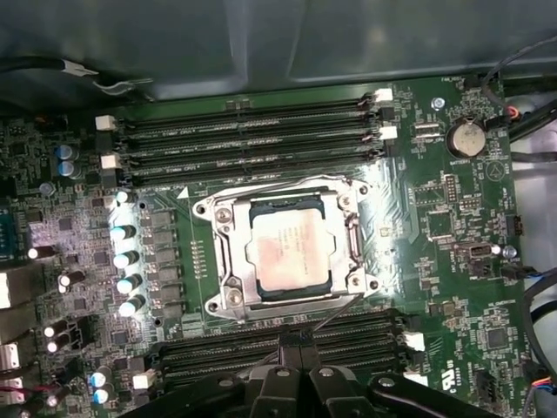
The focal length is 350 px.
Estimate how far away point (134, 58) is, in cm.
15.0
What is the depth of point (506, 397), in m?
0.212
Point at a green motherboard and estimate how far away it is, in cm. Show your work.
Location: (405, 152)
Endpoints: (45, 275), (518, 244)
Apparent size = √((518 - 45)² + (275 - 244)²) = 474 px
Physical size ≈ 27.8 cm
Depth = focal length × physical size / apparent size = 350 × 27.8 / 474 = 20.5 cm
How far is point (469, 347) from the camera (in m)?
0.209
